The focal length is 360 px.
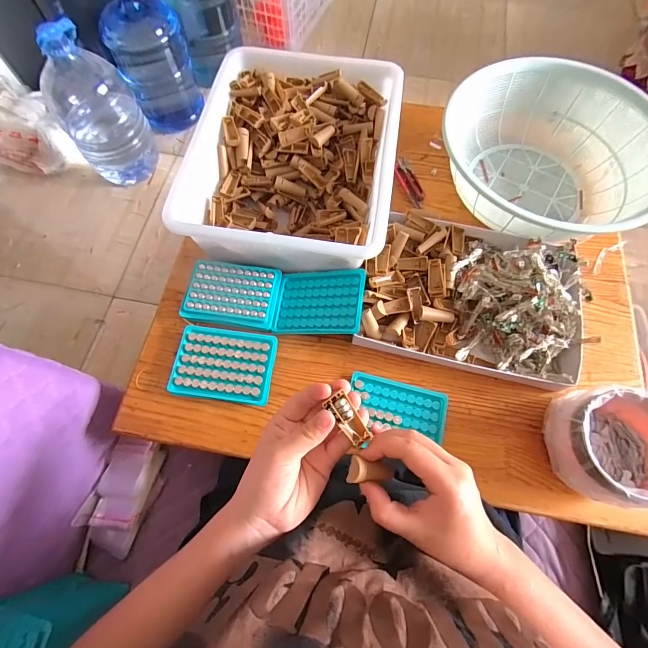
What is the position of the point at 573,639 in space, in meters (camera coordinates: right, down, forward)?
(0.185, 0.234, 0.267)

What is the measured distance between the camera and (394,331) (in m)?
0.493

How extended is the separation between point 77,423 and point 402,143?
0.683 m

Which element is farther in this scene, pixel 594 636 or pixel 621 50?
pixel 621 50

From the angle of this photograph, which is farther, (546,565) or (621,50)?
(621,50)

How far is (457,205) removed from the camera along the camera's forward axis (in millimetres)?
609

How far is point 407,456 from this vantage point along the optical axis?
28.3 cm

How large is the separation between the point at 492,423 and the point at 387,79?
1.820ft

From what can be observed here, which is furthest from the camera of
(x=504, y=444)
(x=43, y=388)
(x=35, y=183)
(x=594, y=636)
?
(x=35, y=183)

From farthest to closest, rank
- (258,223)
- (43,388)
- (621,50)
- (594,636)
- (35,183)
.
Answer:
(621,50) → (35,183) → (258,223) → (43,388) → (594,636)

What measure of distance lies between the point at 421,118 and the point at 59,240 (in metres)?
1.215

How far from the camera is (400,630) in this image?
20.4 cm

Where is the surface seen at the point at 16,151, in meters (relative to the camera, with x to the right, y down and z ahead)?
(-1.066, -0.597, 1.248)

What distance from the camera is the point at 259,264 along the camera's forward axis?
53.6 centimetres

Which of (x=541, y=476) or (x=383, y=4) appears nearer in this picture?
(x=541, y=476)

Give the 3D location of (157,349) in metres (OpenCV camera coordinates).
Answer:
(-0.238, 0.037, 0.515)

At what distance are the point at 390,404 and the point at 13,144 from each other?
154.7 cm

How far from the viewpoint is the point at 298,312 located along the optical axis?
1.697 feet

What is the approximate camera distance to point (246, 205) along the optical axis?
592 mm

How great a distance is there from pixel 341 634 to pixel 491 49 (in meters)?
2.045

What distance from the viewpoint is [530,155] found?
2.122ft

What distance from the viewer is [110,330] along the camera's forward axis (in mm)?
1108

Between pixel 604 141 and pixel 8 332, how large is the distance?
155.6cm
